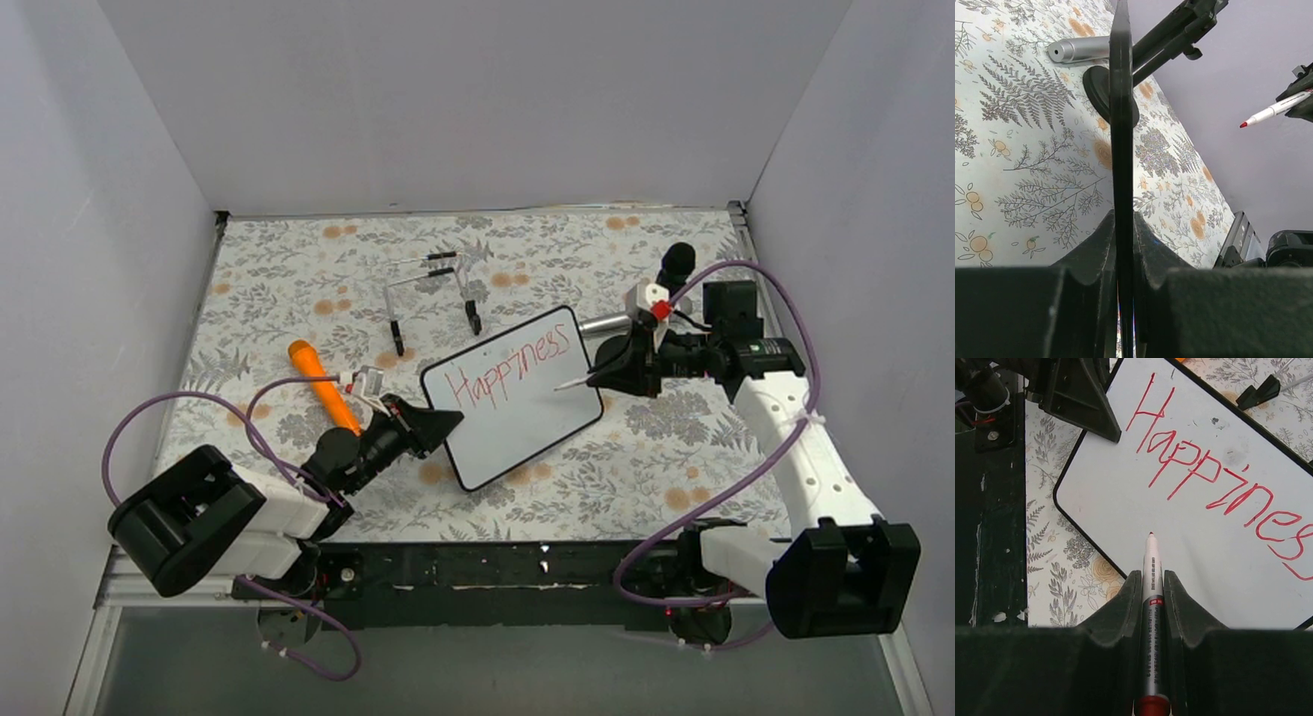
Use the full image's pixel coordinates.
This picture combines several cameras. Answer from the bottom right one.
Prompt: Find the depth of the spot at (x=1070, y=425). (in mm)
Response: roughly 494 millimeters

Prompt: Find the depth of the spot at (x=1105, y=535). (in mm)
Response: roughly 341 millimeters

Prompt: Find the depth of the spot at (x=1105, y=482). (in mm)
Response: roughly 328 millimeters

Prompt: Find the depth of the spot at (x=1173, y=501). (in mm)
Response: roughly 291 millimeters

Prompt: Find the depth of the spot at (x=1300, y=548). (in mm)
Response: roughly 238 millimeters

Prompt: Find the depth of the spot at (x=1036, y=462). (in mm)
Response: roughly 474 millimeters

